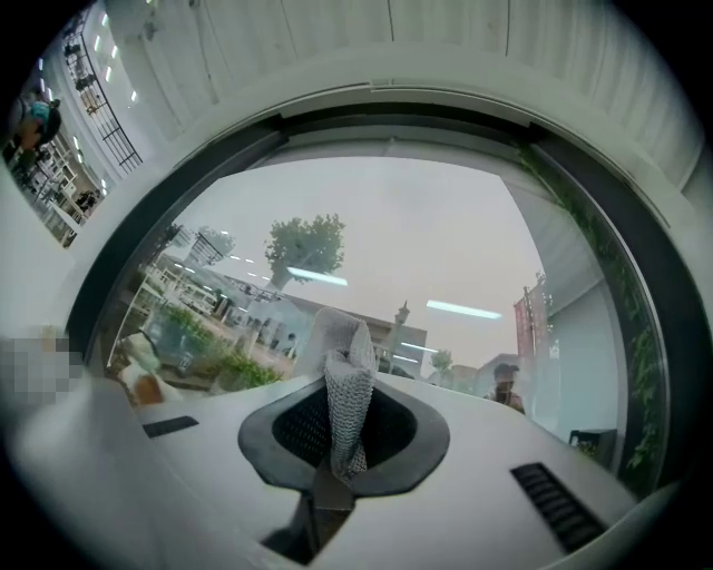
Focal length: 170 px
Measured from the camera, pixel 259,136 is 0.889 m away.
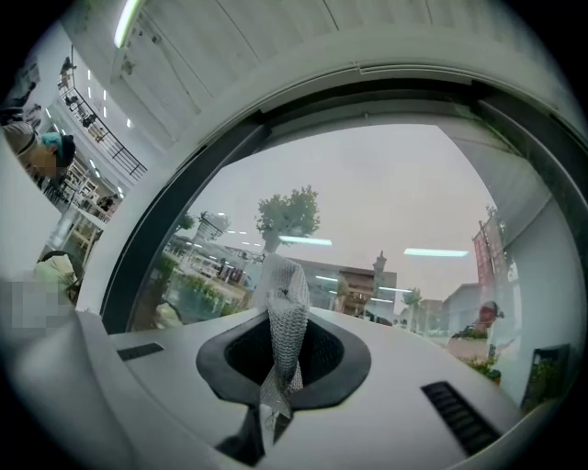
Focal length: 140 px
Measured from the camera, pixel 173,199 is 0.563 m away.
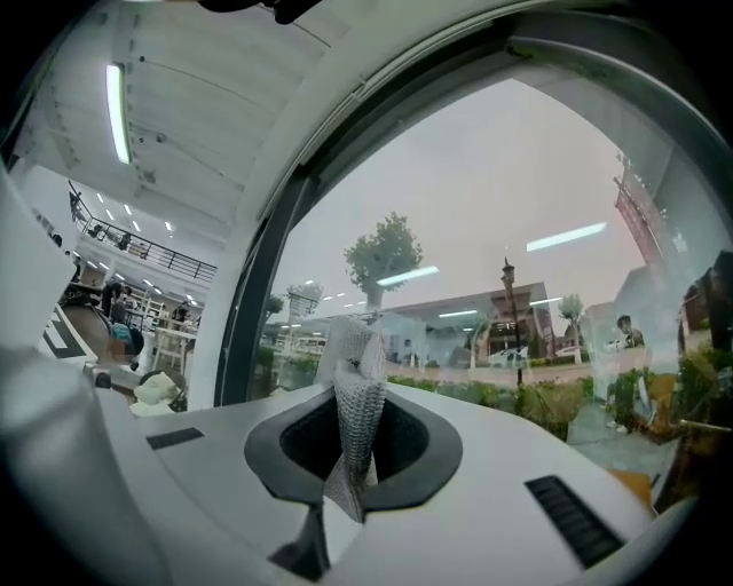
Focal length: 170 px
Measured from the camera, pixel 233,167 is 1.269 m away.
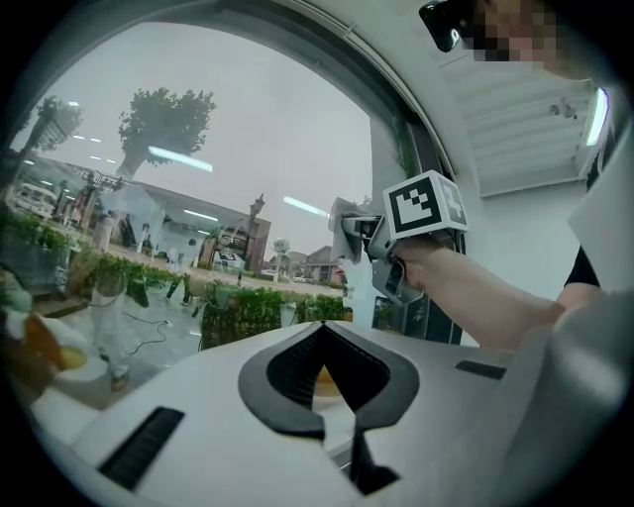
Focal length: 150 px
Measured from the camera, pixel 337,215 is 0.277 m away.
